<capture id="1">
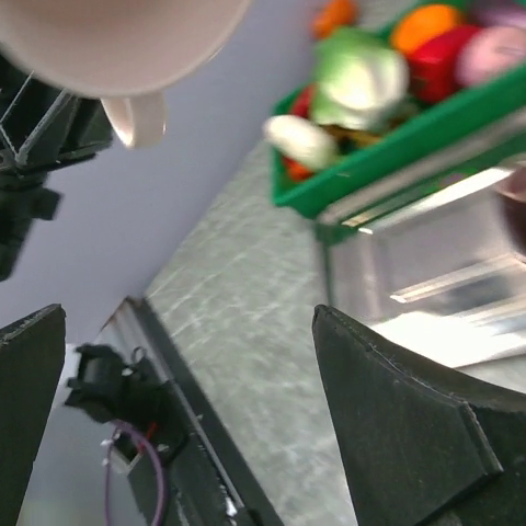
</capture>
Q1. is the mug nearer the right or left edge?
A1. Left

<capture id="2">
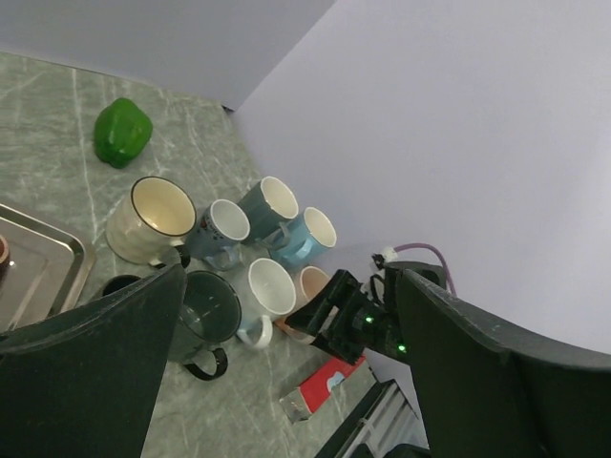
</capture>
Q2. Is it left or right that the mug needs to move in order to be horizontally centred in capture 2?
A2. Right

